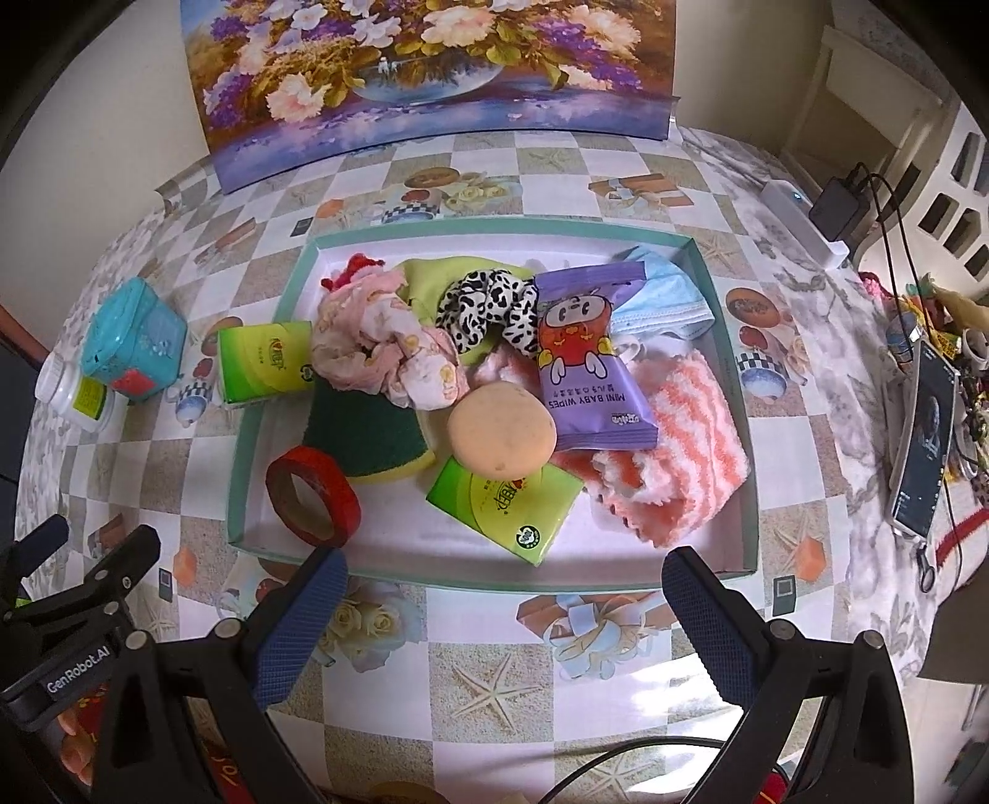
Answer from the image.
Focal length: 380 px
Operator: Sweeping upward from the bottom border of the picture, would the round beige makeup sponge at pixel 501,436 be reached before the pale blue face mask at pixel 662,303?
Robot: yes
Operator: Which of the pale blue face mask at pixel 662,303 or the round beige makeup sponge at pixel 501,436 sits with a smaller gap to the image's upper border?
Robot: the pale blue face mask
Operator: On a centred gripper, which side is a bumper pad against the pale blue face mask at pixel 662,303 least needed, left or right?
Robot: left
Operator: If a person looks straight into the lens, is the fluffy orange-and-white striped sock at pixel 674,464 on their right side relative to the round beige makeup sponge at pixel 501,436?
Robot: no
Operator: In a coordinate system for this image where y increases upward, would the flat green tissue pack at pixel 504,501 get a higher y value than the black-and-white spotted fabric scrunchie at pixel 489,307?
Robot: no
